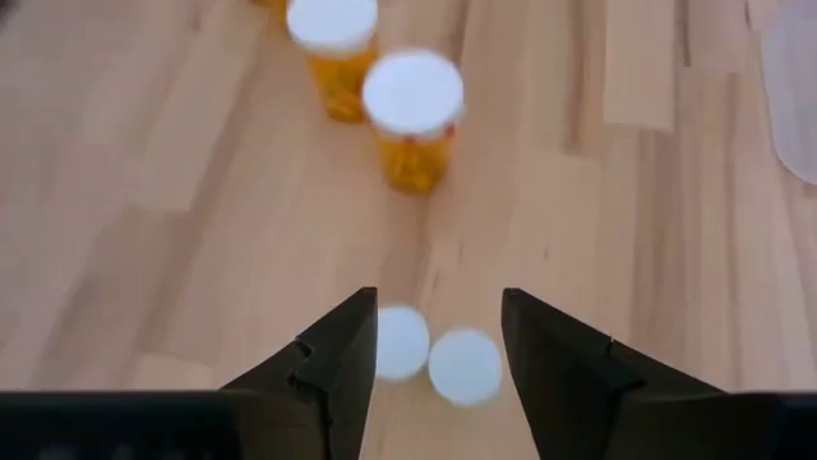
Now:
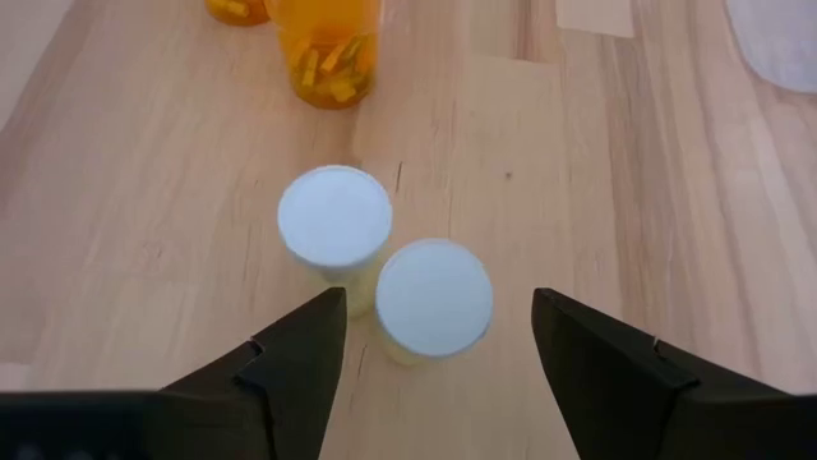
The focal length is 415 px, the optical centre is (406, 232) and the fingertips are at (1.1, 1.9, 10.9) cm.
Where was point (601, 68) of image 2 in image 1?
[639, 160]
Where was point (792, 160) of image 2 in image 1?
[808, 248]
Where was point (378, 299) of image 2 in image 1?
[429, 363]
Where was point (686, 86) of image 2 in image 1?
[715, 178]
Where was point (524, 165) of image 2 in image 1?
[560, 247]
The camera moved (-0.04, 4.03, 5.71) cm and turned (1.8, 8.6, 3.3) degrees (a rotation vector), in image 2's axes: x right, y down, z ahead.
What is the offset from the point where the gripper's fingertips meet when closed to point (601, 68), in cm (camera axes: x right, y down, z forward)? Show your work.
In image 1: (639, 160)
Lens distortion: small
With the camera's turn undone = (639, 160) rotated by (-1.8, -8.6, -3.3) degrees = (558, 167)
Shift in y = 167 - 68 = 99 px
Pixels from centre = 167 - 232 = -65 px
Depth = (focal length * move down - pixels from centre * move ahead) / shift = (415 * 4.03 - (-65) * 5.71) / 99 = (1672.45 - (-371.15)) / 99 = 2043.6 / 99 = 20.6 cm
Right of the camera = (x - centre x) * depth / focal length = (601 - 406) * 20.6 / 415 = 9.7 cm
Down from the camera = (y - centre y) * depth / focal length = (68 - 232) * 20.6 / 415 = -8.1 cm
From the fingertips = (right, down, depth) - fingertips = (9.7, -8.1, 20.6) - (1.1, 1.9, 10.9) = (8.6, -10.0, 9.7) cm
Between the fingers? no
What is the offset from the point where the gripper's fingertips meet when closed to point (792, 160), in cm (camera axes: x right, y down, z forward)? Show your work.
In image 1: (808, 248)
Lens distortion: small
With the camera's turn undone = (808, 248) rotated by (-1.8, -8.6, -3.3) degrees = (703, 240)
Shift in x = 703 - 792 = -89 px
Pixels from centre = 703 - 406 = 297 px
Depth = (focal length * move right - pixels from centre * move ahead) / shift = (415 * (-0.04) - 297 * 5.71) / (-89) = (-16.6 - 1695.87) / (-89) = -1712.47 / (-89) = 19.2 cm
Right of the camera ~ 18.1 cm
Down from the camera ~ -3.4 cm
From the fingertips = (right, down, depth) - fingertips = (18.1, -3.4, 19.2) - (1.1, 1.9, 10.9) = (17.0, -5.3, 8.3) cm
Between the fingers? no
